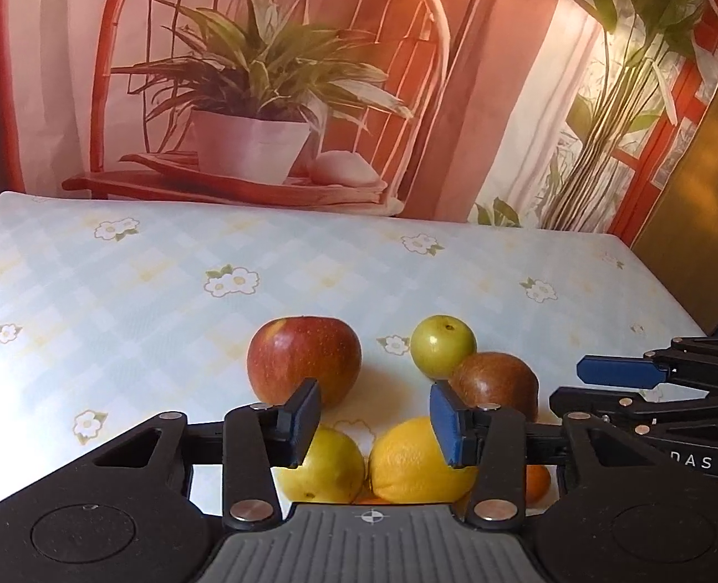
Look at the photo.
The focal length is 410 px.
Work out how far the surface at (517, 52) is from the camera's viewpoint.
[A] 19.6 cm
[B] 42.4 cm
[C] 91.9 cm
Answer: B
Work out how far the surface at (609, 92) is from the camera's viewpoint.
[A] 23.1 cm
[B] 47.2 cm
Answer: B
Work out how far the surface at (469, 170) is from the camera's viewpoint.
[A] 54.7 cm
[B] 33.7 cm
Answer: A
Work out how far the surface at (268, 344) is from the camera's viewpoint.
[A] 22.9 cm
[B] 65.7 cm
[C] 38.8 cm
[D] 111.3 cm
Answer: A
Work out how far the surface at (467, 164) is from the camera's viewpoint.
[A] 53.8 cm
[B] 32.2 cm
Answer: A
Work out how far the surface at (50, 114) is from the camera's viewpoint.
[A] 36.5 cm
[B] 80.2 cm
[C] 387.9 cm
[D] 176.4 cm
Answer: A
